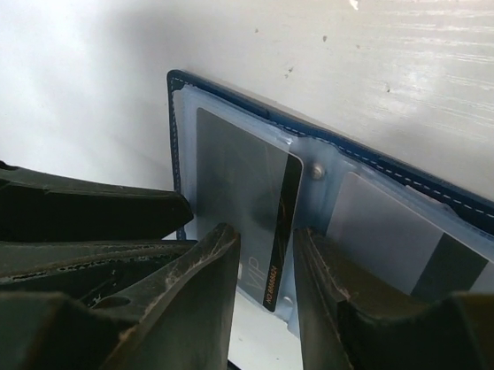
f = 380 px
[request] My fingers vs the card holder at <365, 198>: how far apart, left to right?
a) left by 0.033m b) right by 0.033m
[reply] b)
